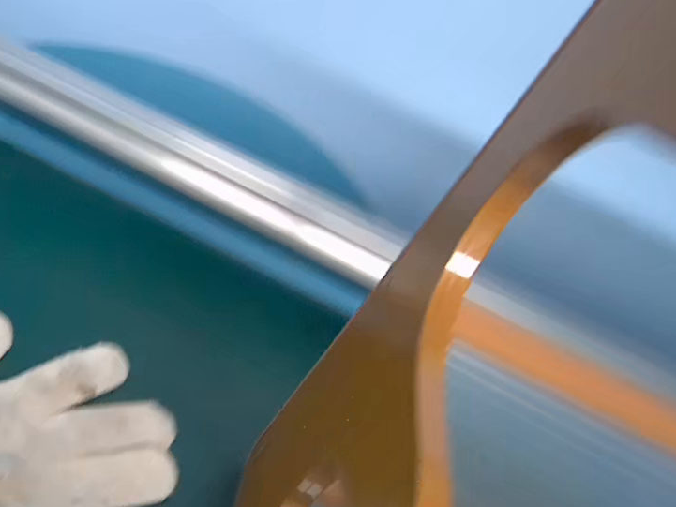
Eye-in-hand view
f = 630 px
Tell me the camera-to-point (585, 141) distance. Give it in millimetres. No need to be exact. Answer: around 213 mm
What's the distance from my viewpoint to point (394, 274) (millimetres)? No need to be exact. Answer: around 285 mm
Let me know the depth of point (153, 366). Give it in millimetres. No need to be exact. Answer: around 376 mm
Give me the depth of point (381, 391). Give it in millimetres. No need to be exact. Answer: around 243 mm
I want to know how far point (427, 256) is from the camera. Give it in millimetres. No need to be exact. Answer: around 265 mm
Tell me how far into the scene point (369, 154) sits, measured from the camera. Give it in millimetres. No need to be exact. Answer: around 483 mm
